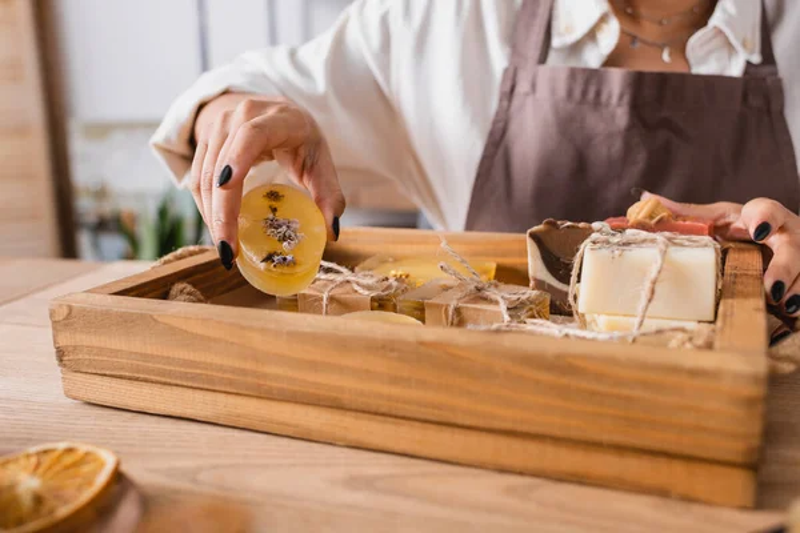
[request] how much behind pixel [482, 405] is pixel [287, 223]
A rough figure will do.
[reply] 0.15m.
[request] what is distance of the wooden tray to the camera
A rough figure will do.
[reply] 0.58m.
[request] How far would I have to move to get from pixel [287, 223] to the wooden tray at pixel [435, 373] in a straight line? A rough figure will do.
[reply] 0.20m.
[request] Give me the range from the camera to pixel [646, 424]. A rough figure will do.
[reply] 0.55m.
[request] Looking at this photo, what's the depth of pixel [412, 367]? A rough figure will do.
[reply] 0.59m.
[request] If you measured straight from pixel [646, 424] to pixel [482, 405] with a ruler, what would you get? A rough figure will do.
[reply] 0.08m.
